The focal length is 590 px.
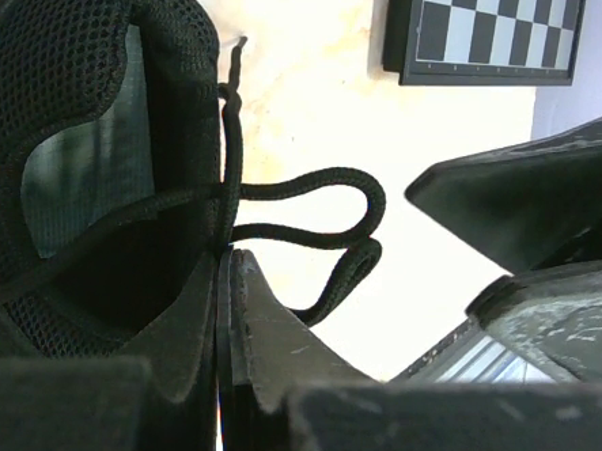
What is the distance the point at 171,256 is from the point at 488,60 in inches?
14.32

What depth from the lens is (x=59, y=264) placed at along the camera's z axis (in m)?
0.13

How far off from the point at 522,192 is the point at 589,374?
0.156 feet

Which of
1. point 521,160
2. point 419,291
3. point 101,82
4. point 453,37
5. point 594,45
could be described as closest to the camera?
point 101,82

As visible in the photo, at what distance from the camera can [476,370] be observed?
2.105 ft

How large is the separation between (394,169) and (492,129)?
6.25 inches

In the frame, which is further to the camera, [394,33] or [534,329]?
[394,33]

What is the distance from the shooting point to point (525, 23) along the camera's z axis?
1.589 ft

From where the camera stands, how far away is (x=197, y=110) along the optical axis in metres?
0.15

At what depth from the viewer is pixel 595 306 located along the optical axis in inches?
5.22

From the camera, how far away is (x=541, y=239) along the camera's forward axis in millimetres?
181

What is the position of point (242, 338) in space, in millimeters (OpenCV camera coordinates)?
(-9, 17, 89)

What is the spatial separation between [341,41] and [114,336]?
250mm

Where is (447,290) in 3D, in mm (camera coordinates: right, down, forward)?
(127, 56, 543)

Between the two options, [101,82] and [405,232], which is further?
[405,232]

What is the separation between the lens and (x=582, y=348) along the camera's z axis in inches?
5.66

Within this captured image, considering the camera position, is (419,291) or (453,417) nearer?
(453,417)

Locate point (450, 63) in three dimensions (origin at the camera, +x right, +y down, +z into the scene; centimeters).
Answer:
(9.9, -11.0, 40.4)

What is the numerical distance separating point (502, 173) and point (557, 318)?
0.137ft

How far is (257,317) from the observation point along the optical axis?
98 millimetres

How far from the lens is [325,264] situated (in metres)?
0.38

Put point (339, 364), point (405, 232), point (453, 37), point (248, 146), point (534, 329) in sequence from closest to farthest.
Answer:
1. point (339, 364)
2. point (534, 329)
3. point (248, 146)
4. point (453, 37)
5. point (405, 232)

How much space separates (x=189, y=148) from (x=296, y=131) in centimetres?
18.2
